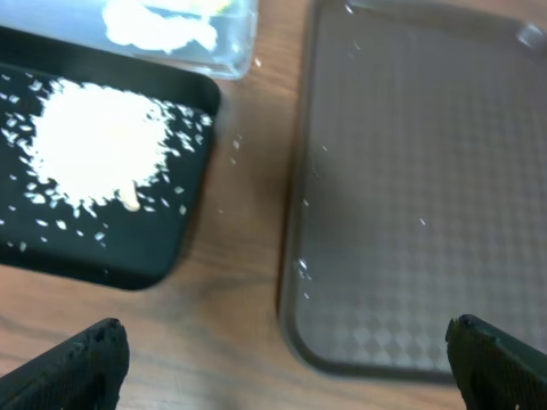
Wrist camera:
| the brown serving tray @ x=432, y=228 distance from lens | 33.4 centimeters |
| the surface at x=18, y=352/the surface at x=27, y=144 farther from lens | the surface at x=27, y=144 |
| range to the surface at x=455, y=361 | 9.2 centimeters |
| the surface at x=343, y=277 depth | 30.9 centimeters |
